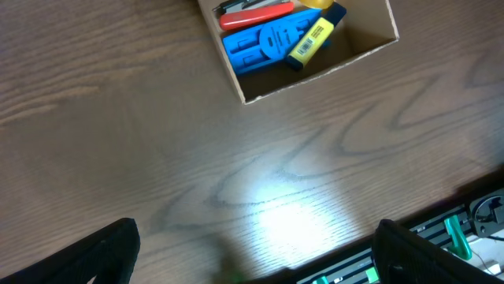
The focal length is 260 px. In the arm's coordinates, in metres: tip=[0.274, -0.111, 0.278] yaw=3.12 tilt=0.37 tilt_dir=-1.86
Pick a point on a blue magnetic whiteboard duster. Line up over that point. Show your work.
Blue magnetic whiteboard duster: at (257, 46)
Going straight down, the gripper lands at: (232, 144)
Gap right in the image ≈ 0.031 m
Gap up in the image ≈ 0.134 m
Image right, in the arm's axes = (cos(yaw), sin(yaw)) = (cos(3.12), sin(3.12)) = (-1.000, 0.022)
Image up, in the arm's axes = (-sin(yaw), cos(yaw)) = (-0.022, -1.000)
Move = gap right * image right + gap up * image up = 0.031 * (-1.000, 0.022) + 0.134 * (-0.022, -1.000) = (-0.034, -0.133) m
Target = tip + move = (0.274, -0.111) + (-0.034, -0.133) = (0.240, -0.244) m
Length of the move = sqrt((-0.034)^2 + (-0.133)^2) = 0.137 m
Already lined up (within 0.02 m)? 0.137 >= 0.02, so no
